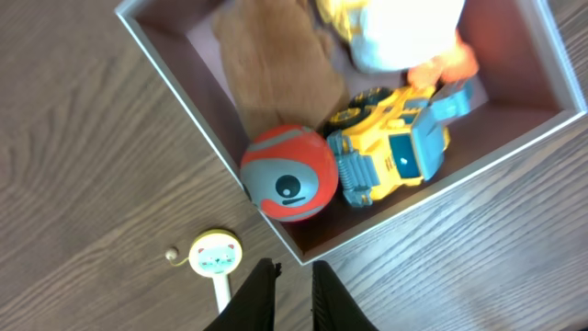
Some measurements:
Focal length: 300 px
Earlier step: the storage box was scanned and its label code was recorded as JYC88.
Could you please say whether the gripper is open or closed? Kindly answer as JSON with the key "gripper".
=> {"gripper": "open"}
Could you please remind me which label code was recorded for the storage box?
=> JYC88
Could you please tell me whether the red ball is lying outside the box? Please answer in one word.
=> No
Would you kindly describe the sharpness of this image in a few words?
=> Slightly soft and blurry
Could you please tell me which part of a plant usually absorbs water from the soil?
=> The roots
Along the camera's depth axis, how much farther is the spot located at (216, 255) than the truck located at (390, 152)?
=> roughly 10.6 cm
